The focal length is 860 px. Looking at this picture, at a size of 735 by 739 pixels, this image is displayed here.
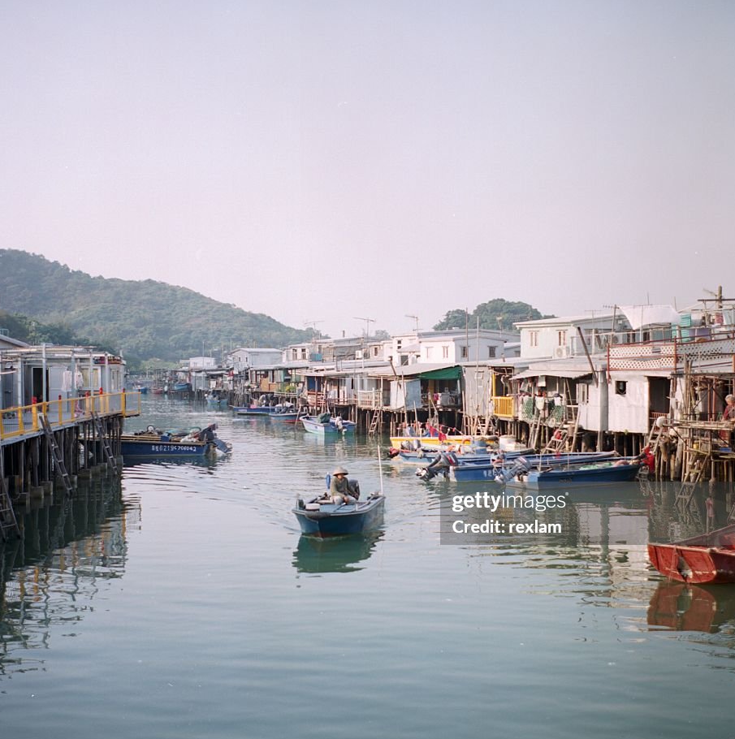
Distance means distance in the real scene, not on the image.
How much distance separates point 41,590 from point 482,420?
3113 centimetres

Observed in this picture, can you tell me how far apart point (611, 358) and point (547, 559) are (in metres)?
15.0

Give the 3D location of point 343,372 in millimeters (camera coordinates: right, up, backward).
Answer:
(-1731, -206, -61302)

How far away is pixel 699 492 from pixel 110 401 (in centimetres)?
2343

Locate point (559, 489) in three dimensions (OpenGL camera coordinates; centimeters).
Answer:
(624, -390, -2815)

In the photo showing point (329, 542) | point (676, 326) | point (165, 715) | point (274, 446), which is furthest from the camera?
point (274, 446)

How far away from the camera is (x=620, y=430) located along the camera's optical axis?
105ft

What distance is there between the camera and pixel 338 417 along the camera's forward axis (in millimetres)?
58376

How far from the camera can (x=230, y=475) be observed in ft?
111

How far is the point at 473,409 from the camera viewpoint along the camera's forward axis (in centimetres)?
4672

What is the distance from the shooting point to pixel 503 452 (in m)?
32.2

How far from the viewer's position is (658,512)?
24.5m

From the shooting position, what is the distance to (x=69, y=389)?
34.6 meters

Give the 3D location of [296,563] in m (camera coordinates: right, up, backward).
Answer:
(-1.52, -4.19, -18.58)

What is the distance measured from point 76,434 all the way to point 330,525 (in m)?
15.9

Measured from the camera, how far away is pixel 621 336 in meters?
39.7

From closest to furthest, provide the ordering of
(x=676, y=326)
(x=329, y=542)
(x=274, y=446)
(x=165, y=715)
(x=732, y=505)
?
1. (x=165, y=715)
2. (x=329, y=542)
3. (x=732, y=505)
4. (x=676, y=326)
5. (x=274, y=446)

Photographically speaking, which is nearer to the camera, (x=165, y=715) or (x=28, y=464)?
(x=165, y=715)

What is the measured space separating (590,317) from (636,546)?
80.1ft

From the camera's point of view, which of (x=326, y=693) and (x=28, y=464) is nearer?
(x=326, y=693)

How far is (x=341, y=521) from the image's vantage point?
20257 mm

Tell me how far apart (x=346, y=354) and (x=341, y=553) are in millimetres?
58347

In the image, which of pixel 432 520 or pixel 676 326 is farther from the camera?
pixel 676 326
